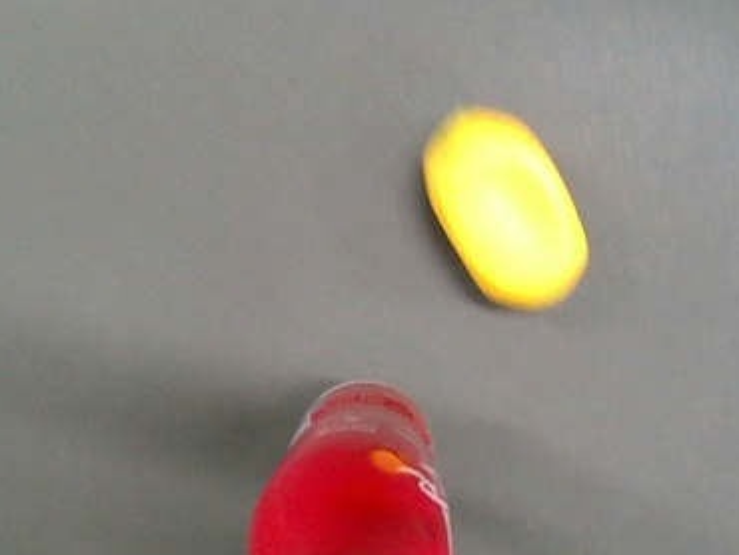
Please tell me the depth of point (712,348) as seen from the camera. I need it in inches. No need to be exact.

about 13 in

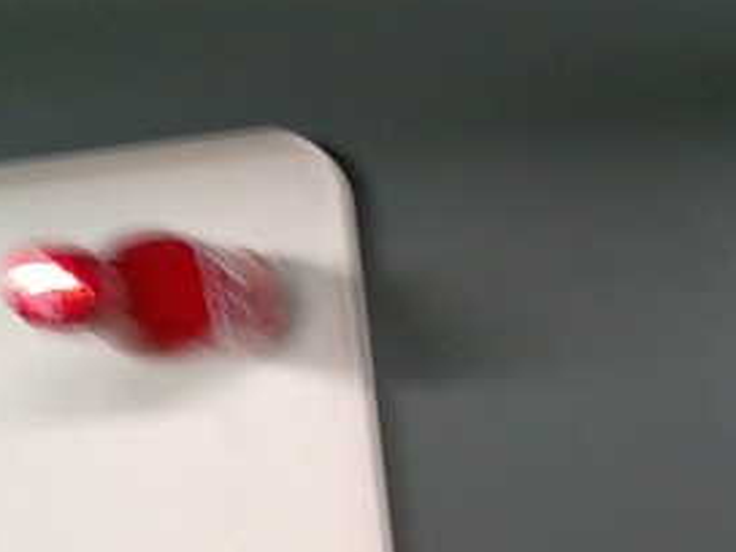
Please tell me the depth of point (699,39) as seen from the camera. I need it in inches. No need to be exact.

about 19 in

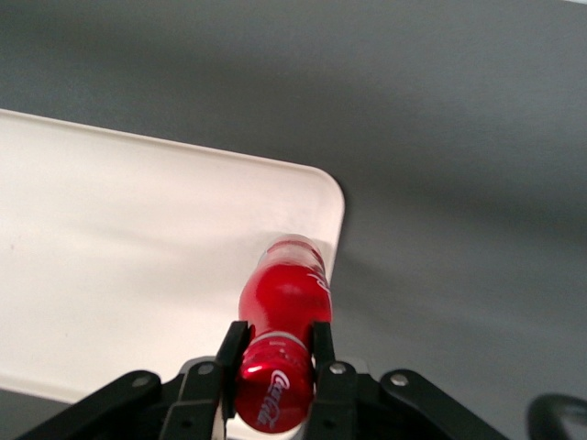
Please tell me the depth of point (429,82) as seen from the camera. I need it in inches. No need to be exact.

about 12 in

